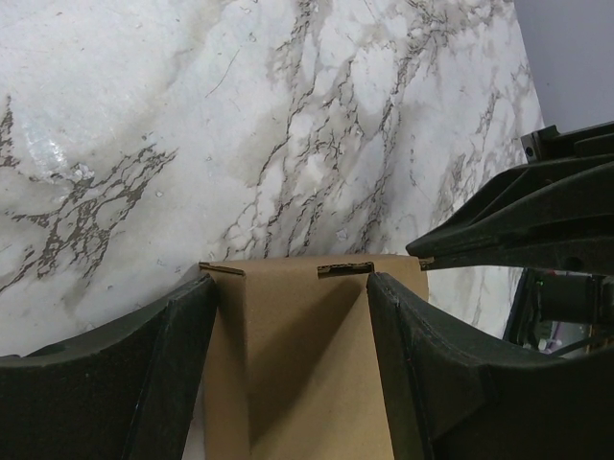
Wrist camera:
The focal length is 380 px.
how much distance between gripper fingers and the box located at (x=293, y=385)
Approximately 3.9 cm.
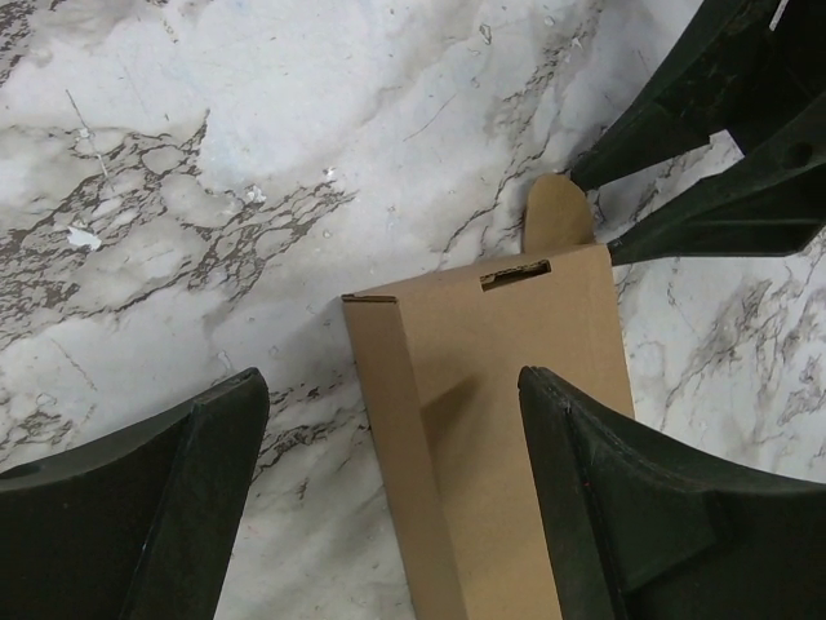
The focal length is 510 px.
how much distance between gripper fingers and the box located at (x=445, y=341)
Approximately 2.0 cm.
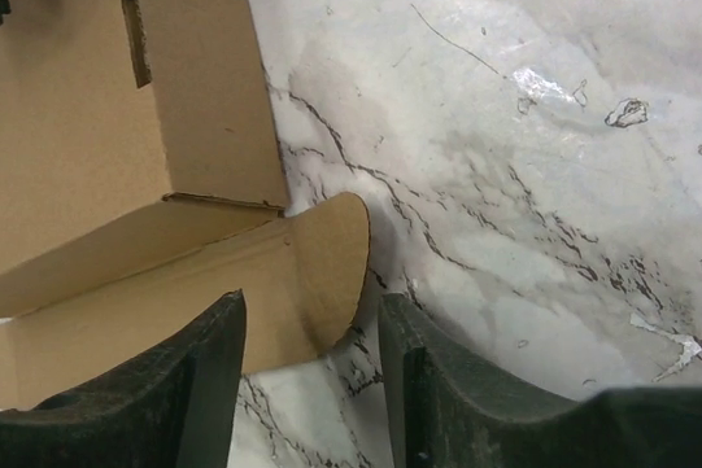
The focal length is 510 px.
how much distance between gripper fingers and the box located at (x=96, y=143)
Approximately 7.5 cm.
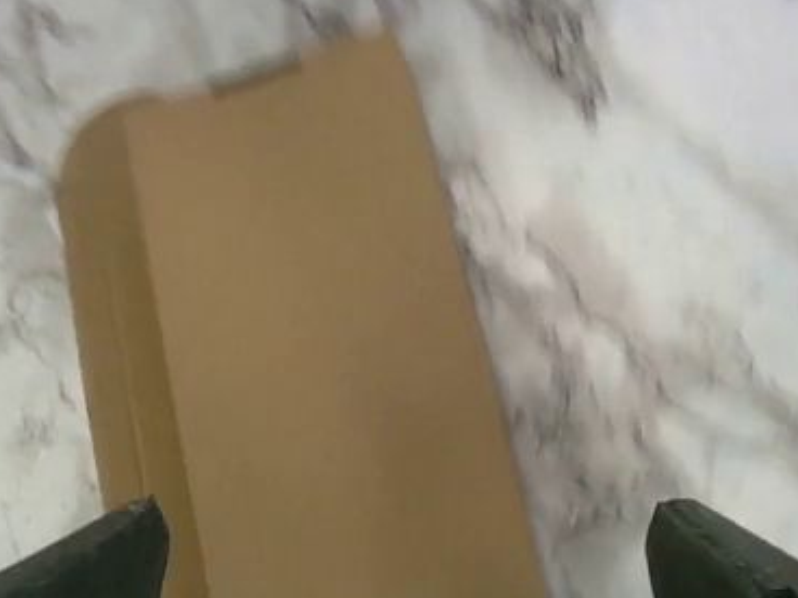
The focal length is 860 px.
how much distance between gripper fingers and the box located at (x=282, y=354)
Approximately 11.2 cm.
